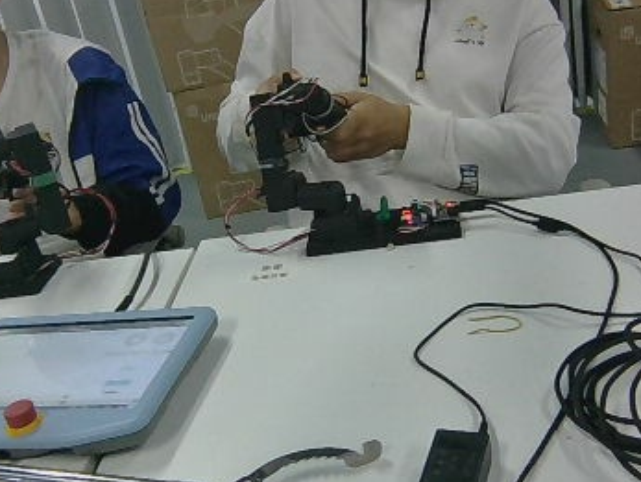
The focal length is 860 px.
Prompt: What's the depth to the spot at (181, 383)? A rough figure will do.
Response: 884 mm

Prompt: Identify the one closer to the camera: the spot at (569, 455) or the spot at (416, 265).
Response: the spot at (569, 455)

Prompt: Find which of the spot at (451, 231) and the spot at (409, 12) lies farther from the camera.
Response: the spot at (409, 12)

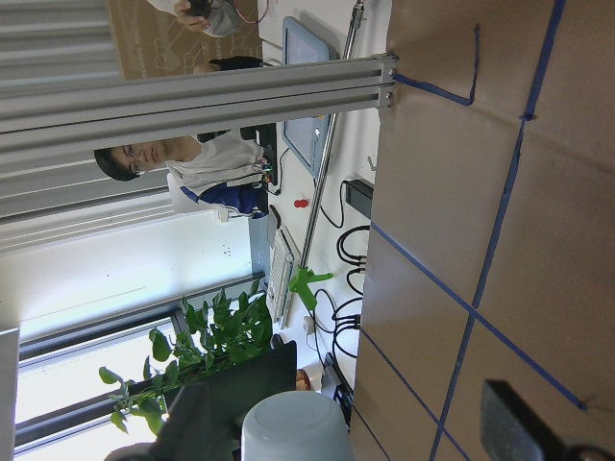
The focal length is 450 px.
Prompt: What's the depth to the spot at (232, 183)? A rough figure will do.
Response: 1687 mm

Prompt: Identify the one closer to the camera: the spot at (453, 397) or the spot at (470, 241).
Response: the spot at (470, 241)

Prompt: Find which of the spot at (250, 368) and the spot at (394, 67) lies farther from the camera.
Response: the spot at (250, 368)

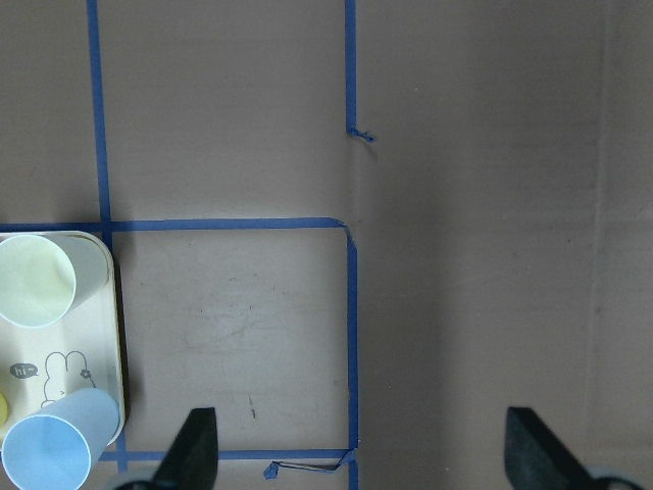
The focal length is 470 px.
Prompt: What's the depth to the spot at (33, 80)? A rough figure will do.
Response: 444 mm

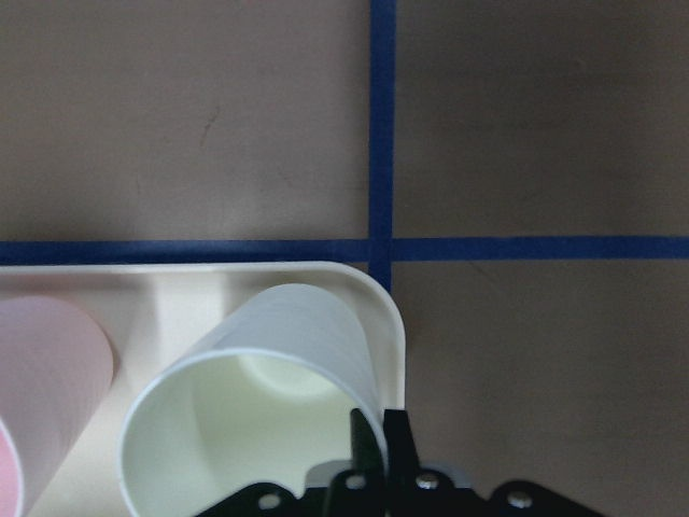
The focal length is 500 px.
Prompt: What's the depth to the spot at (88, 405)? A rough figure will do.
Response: 186 mm

